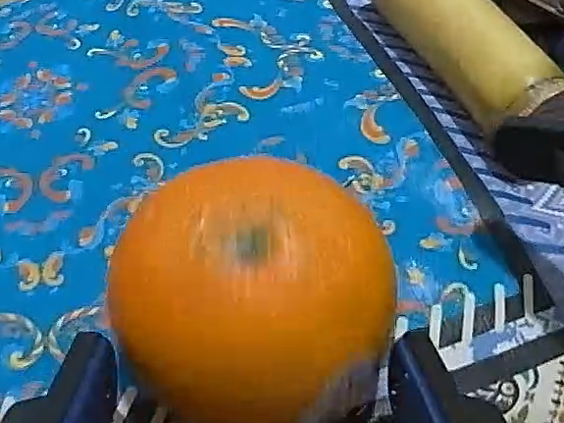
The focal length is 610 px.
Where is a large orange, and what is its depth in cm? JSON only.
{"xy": [249, 296], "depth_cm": 10.7}
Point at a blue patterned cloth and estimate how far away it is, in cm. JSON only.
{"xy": [4, 146], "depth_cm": 19.8}
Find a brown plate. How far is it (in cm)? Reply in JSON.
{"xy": [527, 0], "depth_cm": 21.8}
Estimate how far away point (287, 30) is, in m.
0.239
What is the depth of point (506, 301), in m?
0.153
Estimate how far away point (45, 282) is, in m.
0.160
